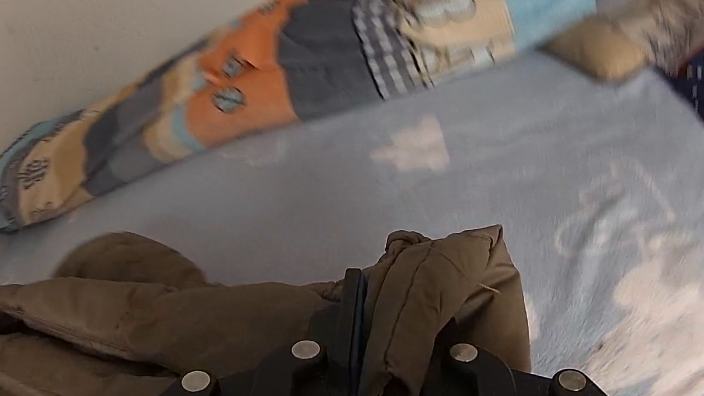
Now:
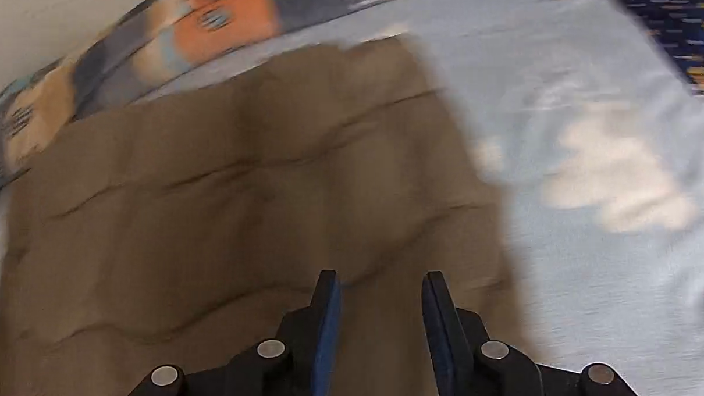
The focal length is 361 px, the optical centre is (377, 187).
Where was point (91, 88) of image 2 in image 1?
[103, 157]
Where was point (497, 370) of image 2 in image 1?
on the gripper
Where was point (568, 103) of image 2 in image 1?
[624, 241]
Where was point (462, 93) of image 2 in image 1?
[501, 226]
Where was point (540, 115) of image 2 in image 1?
[590, 260]
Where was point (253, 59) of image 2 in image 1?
[269, 149]
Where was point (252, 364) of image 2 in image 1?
on the gripper
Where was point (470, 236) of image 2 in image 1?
out of view
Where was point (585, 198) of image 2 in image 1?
[631, 374]
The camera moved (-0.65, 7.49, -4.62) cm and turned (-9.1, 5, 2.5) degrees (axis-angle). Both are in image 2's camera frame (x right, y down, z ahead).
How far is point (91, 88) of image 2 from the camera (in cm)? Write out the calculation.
Same point in image 1: (103, 157)
Lens distortion: too large to triangulate
Depth ~ 49.2 cm
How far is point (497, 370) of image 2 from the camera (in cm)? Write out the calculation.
Same point in image 1: it moves with the camera, so can't triangulate
Depth ~ 6.9 cm
